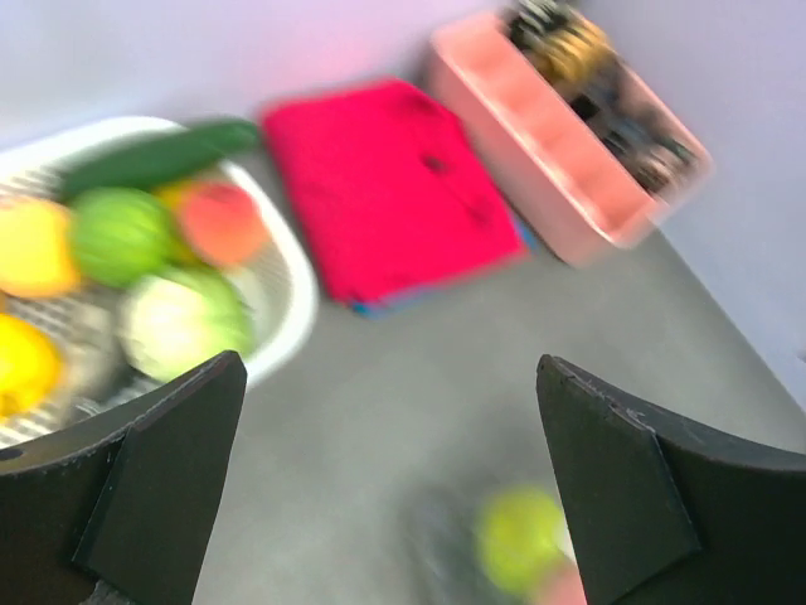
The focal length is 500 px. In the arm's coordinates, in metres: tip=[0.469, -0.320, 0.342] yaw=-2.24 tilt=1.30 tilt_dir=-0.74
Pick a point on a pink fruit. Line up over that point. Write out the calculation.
Pink fruit: pixel (222, 226)
Where the gripper would land: (297, 466)
Offset right in the image: about -0.080 m
Offset up in the image: about 0.162 m
Image right, in the arm's axes = (cos(yaw), sin(yaw)) = (cos(-2.24), sin(-2.24)) = (-0.620, -0.784)
Image up, in the arm's axes = (-sin(yaw), cos(yaw)) = (0.784, -0.620)
Move = offset right * image right + offset up * image up = -0.080 * (-0.620, -0.784) + 0.162 * (0.784, -0.620) = (0.177, -0.038) m
Target = tip + move = (0.469, -0.320) + (0.177, -0.038) = (0.646, -0.358) m
Length of the move = sqrt(0.177^2 + (-0.038)^2) = 0.181 m
Lined up before the move (within 0.02 m)? 0.181 >= 0.02, so no
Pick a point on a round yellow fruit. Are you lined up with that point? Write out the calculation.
Round yellow fruit: pixel (38, 267)
Where the gripper would land: (297, 466)
Offset right in the image: about -0.207 m
Offset up in the image: about 0.128 m
Image right, in the arm's axes = (cos(yaw), sin(yaw)) = (cos(-2.24), sin(-2.24)) = (-0.620, -0.784)
Image up, in the arm's axes = (-sin(yaw), cos(yaw)) = (0.784, -0.620)
Move = offset right * image right + offset up * image up = -0.207 * (-0.620, -0.784) + 0.128 * (0.784, -0.620) = (0.229, 0.083) m
Target = tip + move = (0.469, -0.320) + (0.229, 0.083) = (0.698, -0.237) m
Length of the move = sqrt(0.229^2 + 0.083^2) = 0.244 m
Lined up (within 0.02 m)? 0.244 >= 0.02, so no
